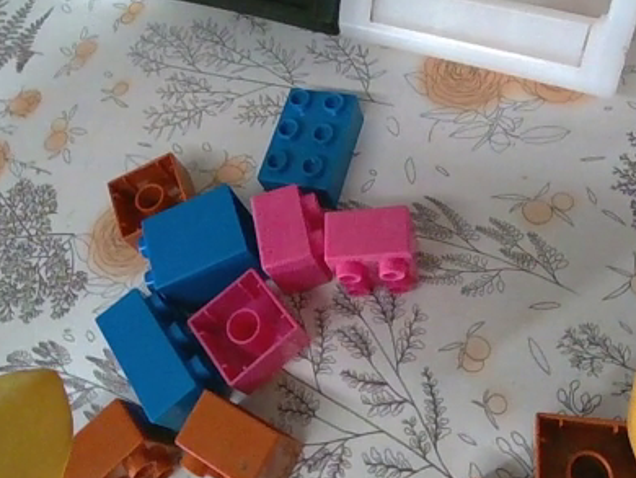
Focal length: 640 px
**Question:** left or right: which way does the blue brick at x=198, y=245 go to reach the blue lego at x=322, y=123?
**Answer:** Right

**Question:** State whether the gripper appears to the left or right of the orange-brown lego at x=234, y=449 in the photo.
**Answer:** Right

**Question:** On the screen, to get to the blue brick at x=198, y=245, which vertical direction does the orange-brown lego at x=234, y=449 need to take?
**Answer:** Up

**Question:** To reach the orange-brown lego at x=234, y=449 in this image, which way should the blue lego at x=322, y=123 go vertically?
**Answer:** Down

